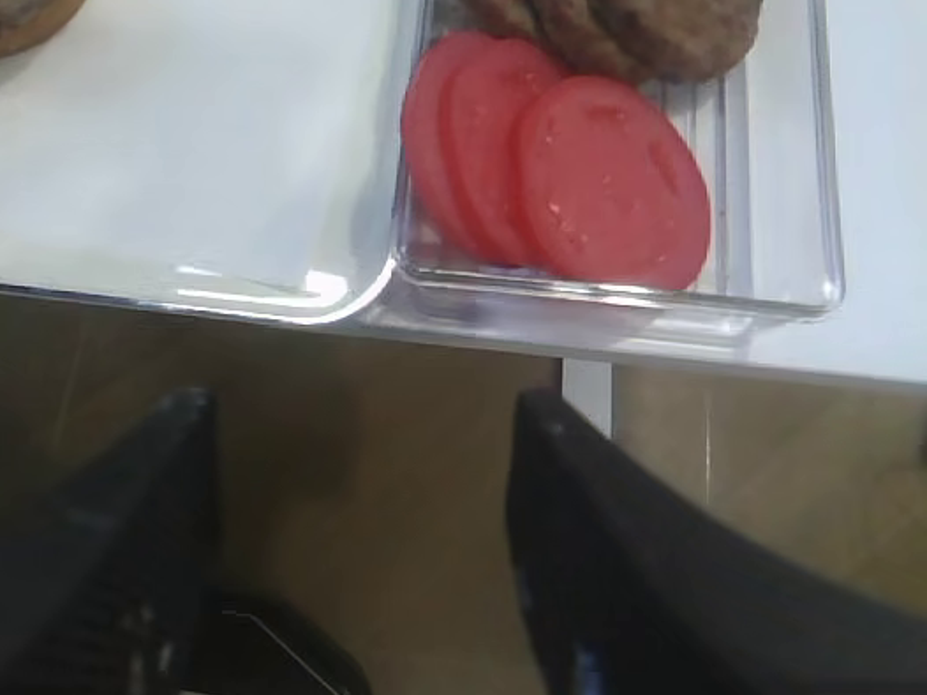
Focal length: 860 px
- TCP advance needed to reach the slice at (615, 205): 17.3 cm
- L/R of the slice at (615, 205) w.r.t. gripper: right
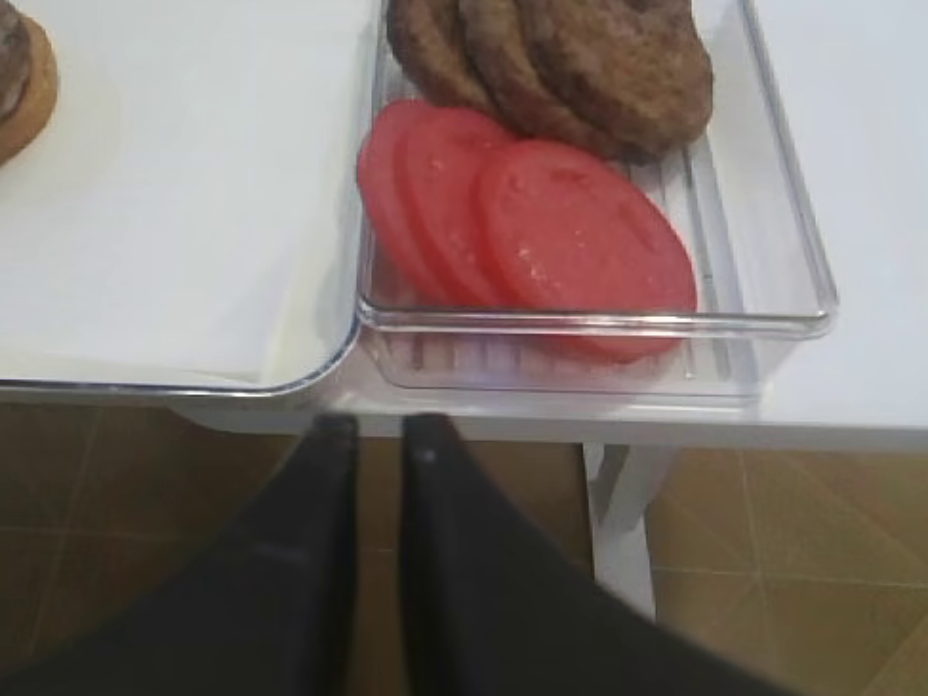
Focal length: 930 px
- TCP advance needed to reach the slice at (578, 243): 17.8 cm
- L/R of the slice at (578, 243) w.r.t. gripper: right
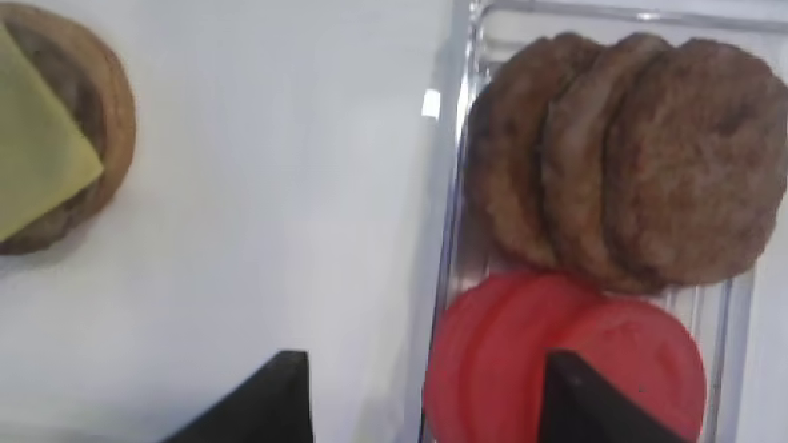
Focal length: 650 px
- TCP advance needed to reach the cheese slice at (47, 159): 13.1 cm
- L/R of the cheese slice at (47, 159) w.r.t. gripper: left
